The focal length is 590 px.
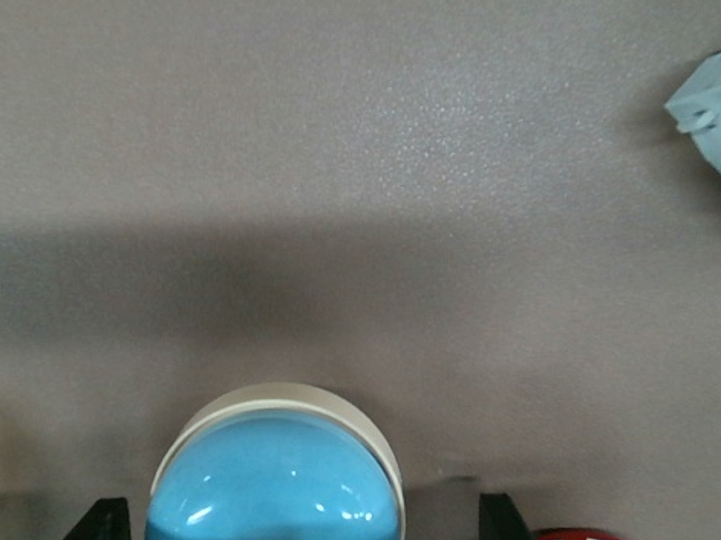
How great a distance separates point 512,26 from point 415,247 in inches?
2.19

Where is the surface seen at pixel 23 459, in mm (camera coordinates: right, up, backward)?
(-87, -49, -148)

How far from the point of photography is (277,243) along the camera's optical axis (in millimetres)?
144

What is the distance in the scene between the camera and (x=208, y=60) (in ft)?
0.455

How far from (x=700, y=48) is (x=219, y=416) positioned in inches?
5.58

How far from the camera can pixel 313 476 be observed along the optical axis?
12.1cm

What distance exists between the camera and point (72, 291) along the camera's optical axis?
143 millimetres

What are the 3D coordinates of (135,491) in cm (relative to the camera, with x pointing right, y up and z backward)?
(-5.8, -5.8, -14.9)

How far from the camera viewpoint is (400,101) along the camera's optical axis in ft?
0.462

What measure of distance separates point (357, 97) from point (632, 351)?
9.2 centimetres

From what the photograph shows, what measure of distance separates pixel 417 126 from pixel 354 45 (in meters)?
0.024

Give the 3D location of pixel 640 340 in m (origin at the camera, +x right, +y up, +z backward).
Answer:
(0.070, -0.018, -0.148)

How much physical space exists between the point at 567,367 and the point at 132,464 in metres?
0.113

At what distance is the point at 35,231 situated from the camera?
14.2 centimetres

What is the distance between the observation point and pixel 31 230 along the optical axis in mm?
141

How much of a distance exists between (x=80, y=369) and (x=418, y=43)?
0.375 ft

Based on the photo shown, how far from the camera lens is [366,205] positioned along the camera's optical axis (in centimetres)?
14.3

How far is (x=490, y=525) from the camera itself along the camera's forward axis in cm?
13.4
